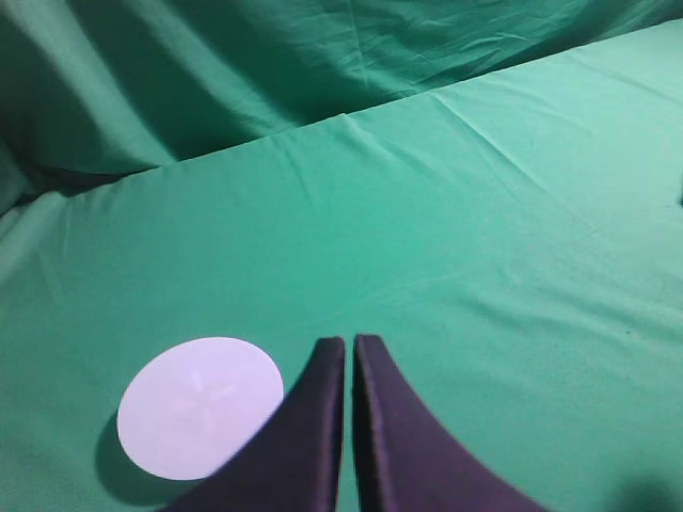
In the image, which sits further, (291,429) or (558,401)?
(558,401)

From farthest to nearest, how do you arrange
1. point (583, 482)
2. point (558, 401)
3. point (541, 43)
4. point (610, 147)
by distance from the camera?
point (541, 43)
point (610, 147)
point (558, 401)
point (583, 482)

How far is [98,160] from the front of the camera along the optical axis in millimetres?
634

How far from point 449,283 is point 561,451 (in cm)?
16.5

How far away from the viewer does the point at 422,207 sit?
548mm

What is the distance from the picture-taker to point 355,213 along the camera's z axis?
0.555m

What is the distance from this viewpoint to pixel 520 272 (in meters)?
0.455

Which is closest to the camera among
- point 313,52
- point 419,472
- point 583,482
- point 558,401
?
point 419,472

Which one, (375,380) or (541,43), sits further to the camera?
(541,43)

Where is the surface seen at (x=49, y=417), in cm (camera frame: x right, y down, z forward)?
(-22.1, 13.2, 39.8)

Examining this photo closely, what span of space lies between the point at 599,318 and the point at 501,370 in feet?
0.304

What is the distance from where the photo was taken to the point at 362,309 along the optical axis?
445mm

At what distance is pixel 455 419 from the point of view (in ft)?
1.163

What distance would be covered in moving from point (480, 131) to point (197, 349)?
0.429 metres

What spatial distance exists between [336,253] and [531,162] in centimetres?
24.9

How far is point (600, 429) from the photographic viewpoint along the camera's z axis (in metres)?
0.336

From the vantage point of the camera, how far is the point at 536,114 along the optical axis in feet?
2.176

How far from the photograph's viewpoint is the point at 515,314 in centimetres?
41.9

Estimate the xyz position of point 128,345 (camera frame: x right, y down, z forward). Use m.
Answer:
(-0.182, 0.088, 0.447)

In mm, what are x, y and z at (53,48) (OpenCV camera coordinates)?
(-294, -196, 536)

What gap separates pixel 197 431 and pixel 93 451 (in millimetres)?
76

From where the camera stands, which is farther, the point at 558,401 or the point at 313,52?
the point at 313,52

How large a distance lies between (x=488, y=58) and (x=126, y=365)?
637 mm
